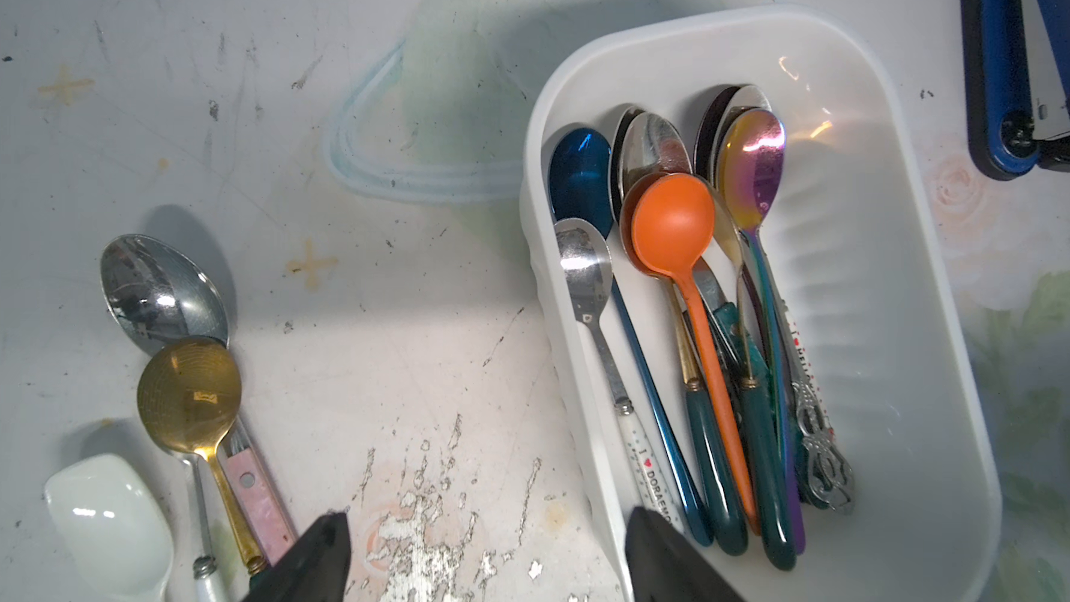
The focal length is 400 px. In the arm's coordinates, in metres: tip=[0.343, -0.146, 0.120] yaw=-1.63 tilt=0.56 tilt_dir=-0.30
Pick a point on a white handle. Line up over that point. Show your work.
White handle: at (650, 481)
Where the gripper would land: (457, 409)
Offset right in the image ≈ 0.099 m
Offset up in the image ≈ -0.036 m
Image right, in the arm's axes = (cos(yaw), sin(yaw)) = (cos(-1.63), sin(-1.63)) = (-0.059, -0.998)
Image up, in the arm's axes = (-sin(yaw), cos(yaw)) = (0.998, -0.059)
Move = offset right * image right + offset up * image up = 0.099 * (-0.059, -0.998) + (-0.036) * (0.998, -0.059) = (-0.042, -0.097) m
New position = tip + move = (0.343, -0.146) + (-0.042, -0.097) = (0.301, -0.243) m
Distance to move = sqrt((-0.042)^2 + (-0.097)^2) = 0.106 m
Lined up to begin with (within 0.02 m)? 0.106 >= 0.02, so no
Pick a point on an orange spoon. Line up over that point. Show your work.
Orange spoon: at (674, 215)
Where the gripper would land: (457, 409)
Offset right in the image ≈ 0.102 m
Offset up in the image ≈ 0.088 m
Image right, in the arm's axes = (cos(yaw), sin(yaw)) = (cos(-1.63), sin(-1.63)) = (-0.059, -0.998)
Image up, in the arm's axes = (-sin(yaw), cos(yaw)) = (0.998, -0.059)
Move = offset right * image right + offset up * image up = 0.102 * (-0.059, -0.998) + 0.088 * (0.998, -0.059) = (0.082, -0.107) m
New position = tip + move = (0.343, -0.146) + (0.082, -0.107) = (0.425, -0.253) m
Distance to move = sqrt(0.082^2 + (-0.107)^2) = 0.135 m
Lined up to begin with (within 0.02 m)? 0.135 >= 0.02, so no
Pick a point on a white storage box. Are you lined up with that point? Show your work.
White storage box: at (894, 563)
Where the gripper would land: (457, 409)
Offset right in the image ≈ 0.193 m
Offset up in the image ≈ -0.061 m
Image right, in the arm's axes = (cos(yaw), sin(yaw)) = (cos(-1.63), sin(-1.63)) = (-0.059, -0.998)
Image up, in the arm's axes = (-sin(yaw), cos(yaw)) = (0.998, -0.059)
Move = offset right * image right + offset up * image up = 0.193 * (-0.059, -0.998) + (-0.061) * (0.998, -0.059) = (-0.072, -0.189) m
New position = tip + move = (0.343, -0.146) + (-0.072, -0.189) = (0.271, -0.335) m
Distance to move = sqrt((-0.072)^2 + (-0.189)^2) = 0.202 m
Lined up (within 0.02 m)? 0.202 >= 0.02, so no
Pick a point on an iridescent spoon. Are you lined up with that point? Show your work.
Iridescent spoon: at (750, 155)
Where the gripper would land: (457, 409)
Offset right in the image ≈ 0.143 m
Offset up in the image ≈ 0.118 m
Image right, in the arm's axes = (cos(yaw), sin(yaw)) = (cos(-1.63), sin(-1.63)) = (-0.059, -0.998)
Image up, in the arm's axes = (-sin(yaw), cos(yaw)) = (0.998, -0.059)
Move = offset right * image right + offset up * image up = 0.143 * (-0.059, -0.998) + 0.118 * (0.998, -0.059) = (0.109, -0.150) m
New position = tip + move = (0.343, -0.146) + (0.109, -0.150) = (0.452, -0.296) m
Distance to move = sqrt(0.109^2 + (-0.150)^2) = 0.185 m
Lined up (within 0.02 m)? 0.185 >= 0.02, so no
